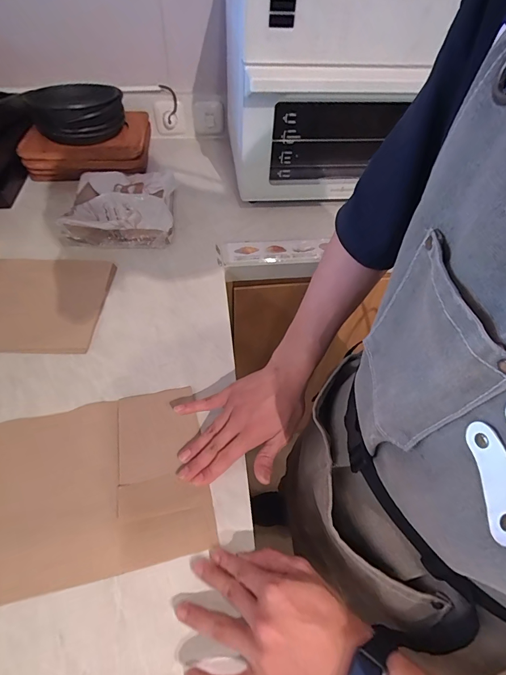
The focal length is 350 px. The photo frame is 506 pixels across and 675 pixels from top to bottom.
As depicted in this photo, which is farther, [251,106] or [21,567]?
[251,106]

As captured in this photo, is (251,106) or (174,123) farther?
(174,123)

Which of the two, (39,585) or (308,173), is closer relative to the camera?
(39,585)

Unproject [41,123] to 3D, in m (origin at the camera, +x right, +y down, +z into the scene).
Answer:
(-0.454, -0.458, 0.754)

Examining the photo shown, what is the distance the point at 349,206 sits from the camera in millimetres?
421

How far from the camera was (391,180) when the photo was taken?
344 mm

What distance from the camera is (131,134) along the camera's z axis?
887mm

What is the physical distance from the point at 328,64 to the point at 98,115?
50.6 cm

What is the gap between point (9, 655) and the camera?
0.318 metres

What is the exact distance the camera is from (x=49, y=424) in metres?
0.457

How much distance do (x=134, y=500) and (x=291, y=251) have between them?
20.20 inches

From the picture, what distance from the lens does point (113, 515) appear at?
38.8cm

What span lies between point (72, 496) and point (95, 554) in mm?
72

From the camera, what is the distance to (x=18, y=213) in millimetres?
757

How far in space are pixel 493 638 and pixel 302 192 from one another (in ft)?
2.441

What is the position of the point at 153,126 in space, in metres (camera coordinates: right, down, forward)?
(-0.269, -0.572, 0.953)

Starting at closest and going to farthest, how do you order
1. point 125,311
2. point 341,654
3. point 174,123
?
point 341,654 < point 125,311 < point 174,123

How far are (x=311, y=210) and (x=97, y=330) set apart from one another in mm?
535

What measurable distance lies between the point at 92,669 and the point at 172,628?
7.3 cm

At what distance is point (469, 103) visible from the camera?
0.659 ft

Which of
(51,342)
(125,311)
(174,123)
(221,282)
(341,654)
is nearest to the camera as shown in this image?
(341,654)

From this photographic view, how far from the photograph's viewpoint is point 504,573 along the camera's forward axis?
17.2 cm

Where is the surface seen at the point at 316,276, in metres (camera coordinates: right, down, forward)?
(0.080, -0.077, 0.444)
